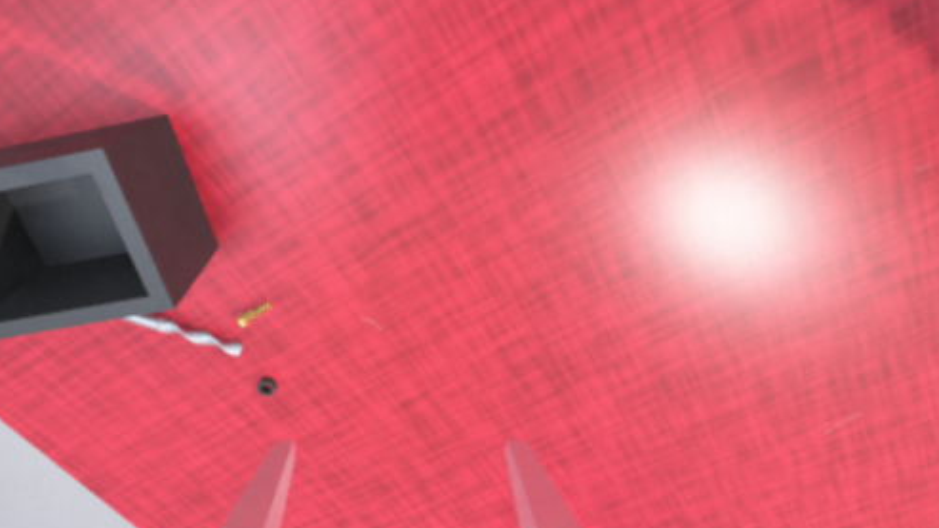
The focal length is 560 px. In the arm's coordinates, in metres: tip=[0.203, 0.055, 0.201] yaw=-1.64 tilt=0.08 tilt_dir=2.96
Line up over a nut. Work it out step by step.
Nut: pixel (267, 389)
Going straight down, the gripper lands at: (403, 227)
Error right in the picture ≈ -0.077 m
Error up in the picture ≈ -0.096 m
Picture right, in the arm's axes = (cos(yaw), sin(yaw)) = (cos(-1.64), sin(-1.64)) = (-0.069, -0.998)
Picture up, in the arm's axes = (-sin(yaw), cos(yaw)) = (0.998, -0.069)
Move = error right × picture right + error up × picture up = -0.077 × (-0.069, -0.998) + (-0.096) × (0.998, -0.069) = (-0.090, 0.083) m
Goal = tip + move = (0.203, 0.055) + (-0.090, 0.083) = (0.113, 0.138) m
Distance to move = √((-0.090)² + 0.083²) = 0.122 m
Lined up before moving (within 0.02 m)? 0.122 ≥ 0.02, so no
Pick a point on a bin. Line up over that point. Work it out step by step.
Bin: pixel (52, 231)
Going straight down, the gripper lands at: (403, 227)
Error right in the picture ≈ -0.166 m
Error up in the picture ≈ -0.001 m
Picture right, in the arm's axes = (cos(yaw), sin(yaw)) = (cos(-1.64), sin(-1.64)) = (-0.069, -0.998)
Picture up, in the arm's axes = (-sin(yaw), cos(yaw)) = (0.998, -0.069)
Move = error right × picture right + error up × picture up = -0.166 × (-0.069, -0.998) + (-0.001) × (0.998, -0.069) = (0.010, 0.166) m
Goal = tip + move = (0.203, 0.055) + (0.010, 0.166) = (0.213, 0.221) m
Distance to move = √(0.010² + 0.166²) = 0.166 m
Lined up before moving (within 0.02 m)? 0.166 ≥ 0.02, so no
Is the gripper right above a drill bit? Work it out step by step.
Drill bit: pixel (187, 332)
Going straight down, the gripper lands at: (403, 227)
Error right in the picture ≈ -0.111 m
Error up in the picture ≈ -0.055 m
Picture right, in the arm's axes = (cos(yaw), sin(yaw)) = (cos(-1.64), sin(-1.64)) = (-0.069, -0.998)
Picture up, in the arm's axes = (-sin(yaw), cos(yaw)) = (0.998, -0.069)
Move = error right × picture right + error up × picture up = -0.111 × (-0.069, -0.998) + (-0.055) × (0.998, -0.069) = (-0.047, 0.115) m
Goal = tip + move = (0.203, 0.055) + (-0.047, 0.115) = (0.156, 0.170) m
Distance to move = √((-0.047)² + 0.115²) = 0.124 m
Lined up (within 0.02 m)? 0.124 ≥ 0.02, so no
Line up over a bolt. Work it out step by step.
Bolt: pixel (254, 313)
Going straight down, the gripper lands at: (403, 227)
Error right in the picture ≈ -0.076 m
Error up in the picture ≈ -0.044 m
Picture right, in the arm's axes = (cos(yaw), sin(yaw)) = (cos(-1.64), sin(-1.64)) = (-0.069, -0.998)
Picture up, in the arm's axes = (-sin(yaw), cos(yaw)) = (0.998, -0.069)
Move = error right × picture right + error up × picture up = -0.076 × (-0.069, -0.998) + (-0.044) × (0.998, -0.069) = (-0.039, 0.079) m
Goal = tip + move = (0.203, 0.055) + (-0.039, 0.079) = (0.164, 0.134) m
Distance to move = √((-0.039)² + 0.079²) = 0.088 m
Lined up before moving (within 0.02 m)? 0.088 ≥ 0.02, so no
